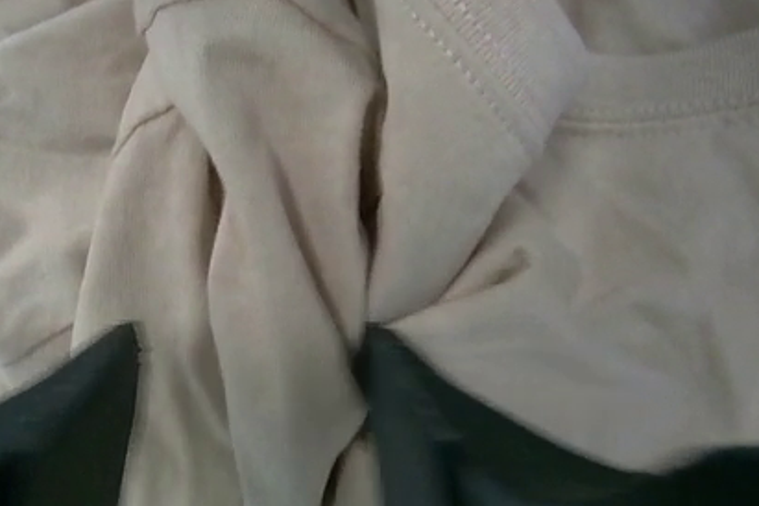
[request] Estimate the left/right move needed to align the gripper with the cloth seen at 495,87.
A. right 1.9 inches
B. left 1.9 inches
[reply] A.
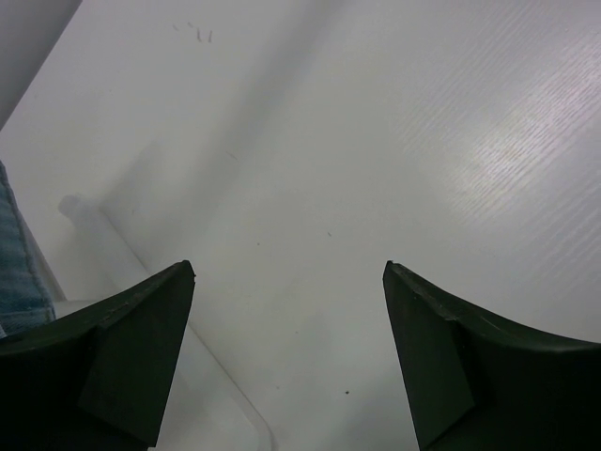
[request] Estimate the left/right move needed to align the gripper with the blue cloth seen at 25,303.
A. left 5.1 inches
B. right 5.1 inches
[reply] A.
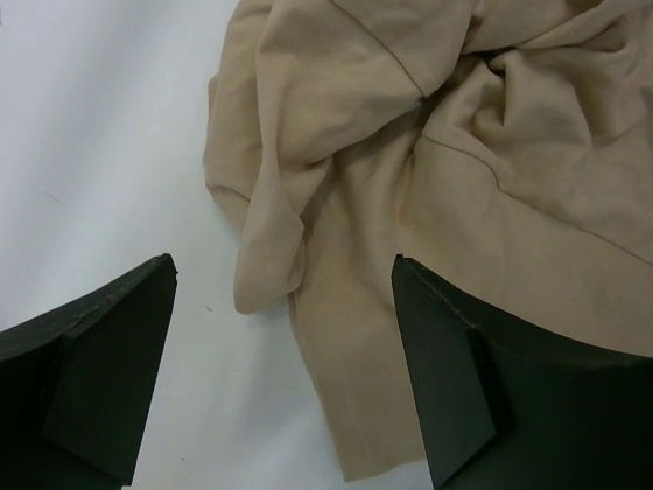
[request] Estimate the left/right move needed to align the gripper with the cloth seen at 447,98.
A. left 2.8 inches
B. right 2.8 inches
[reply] B.
